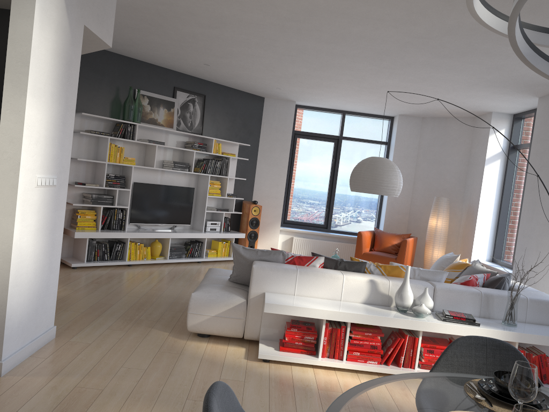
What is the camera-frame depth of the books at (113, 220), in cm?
683.1
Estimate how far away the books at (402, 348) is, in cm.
399.6
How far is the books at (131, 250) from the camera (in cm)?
697.0
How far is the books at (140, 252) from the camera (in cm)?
704.5
